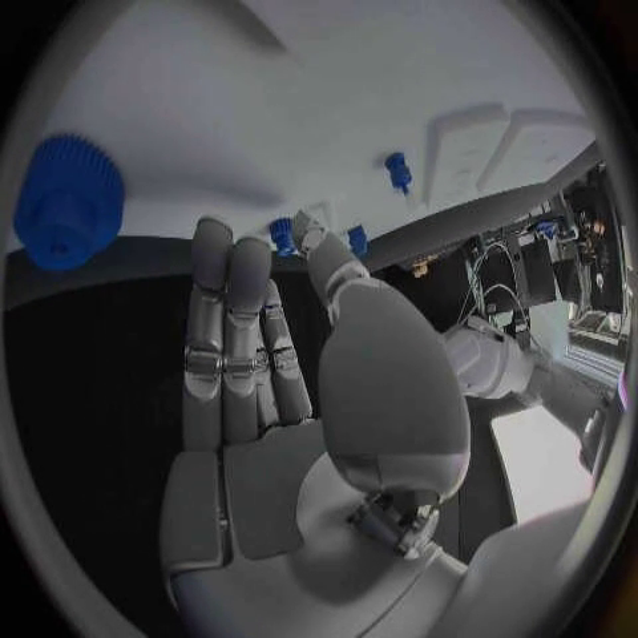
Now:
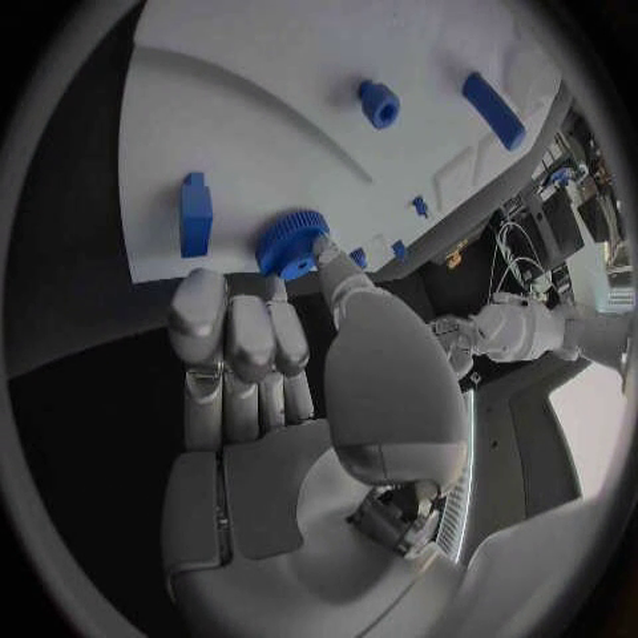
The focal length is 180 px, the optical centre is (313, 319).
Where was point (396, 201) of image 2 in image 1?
[354, 142]
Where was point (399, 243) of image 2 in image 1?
[358, 230]
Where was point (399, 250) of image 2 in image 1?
[357, 239]
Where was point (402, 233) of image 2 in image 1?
[364, 215]
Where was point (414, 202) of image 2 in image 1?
[389, 161]
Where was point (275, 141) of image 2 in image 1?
out of view
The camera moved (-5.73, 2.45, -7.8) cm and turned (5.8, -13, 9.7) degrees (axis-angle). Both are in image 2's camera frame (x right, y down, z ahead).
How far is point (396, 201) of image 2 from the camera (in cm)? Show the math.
Match in image 1: (354, 142)
Lens distortion: too large to triangulate
Depth by eye ≈ 15.7 cm
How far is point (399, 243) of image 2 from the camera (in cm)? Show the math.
Match in image 1: (358, 230)
Lens distortion: too large to triangulate
Depth by eye ≈ 25.9 cm
